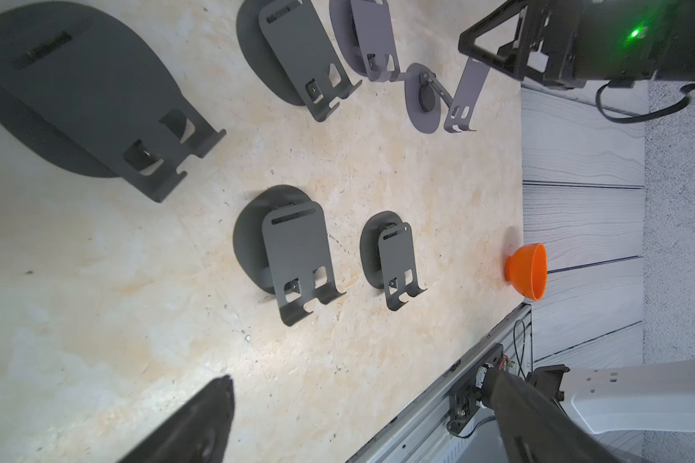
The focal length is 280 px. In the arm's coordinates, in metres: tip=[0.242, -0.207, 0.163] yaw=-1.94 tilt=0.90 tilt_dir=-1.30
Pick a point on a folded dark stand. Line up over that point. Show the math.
Folded dark stand: pixel (77, 91)
Where the gripper would land: (211, 307)
Offset right in the image ≈ -0.068 m
Offset up in the image ≈ 0.115 m
Image right, in the arm's axes = (cos(yaw), sin(yaw)) = (cos(-1.94), sin(-1.94)) = (-0.361, -0.933)
Image up, in the arm's axes = (-sin(yaw), cos(yaw)) = (0.933, -0.361)
Move = offset right × image right + offset up × image up = -0.068 × (-0.361, -0.933) + 0.115 × (0.933, -0.361) = (0.132, 0.022) m
Target = tip + move = (0.242, -0.207) + (0.132, 0.022) = (0.374, -0.185) m
Distance to move = √(0.132² + 0.022²) = 0.134 m
Lined up to begin with (within 0.02 m)? 0.134 ≥ 0.02, so no
